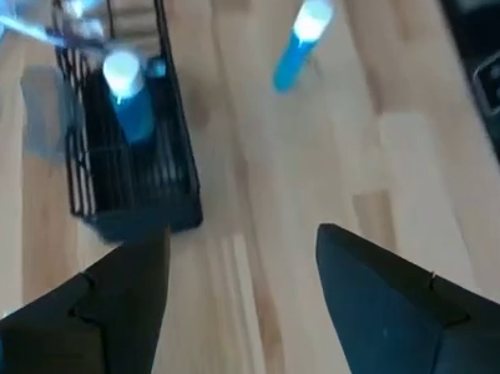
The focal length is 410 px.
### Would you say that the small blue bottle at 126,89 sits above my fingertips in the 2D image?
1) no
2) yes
2

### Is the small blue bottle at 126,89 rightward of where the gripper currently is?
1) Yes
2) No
2

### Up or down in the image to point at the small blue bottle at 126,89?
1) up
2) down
1

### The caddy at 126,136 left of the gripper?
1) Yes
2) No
1

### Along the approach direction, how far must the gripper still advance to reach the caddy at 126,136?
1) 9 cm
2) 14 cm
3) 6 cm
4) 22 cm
4

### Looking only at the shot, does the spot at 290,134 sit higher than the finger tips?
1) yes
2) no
1

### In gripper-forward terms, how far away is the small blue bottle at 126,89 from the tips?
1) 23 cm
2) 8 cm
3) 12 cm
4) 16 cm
4

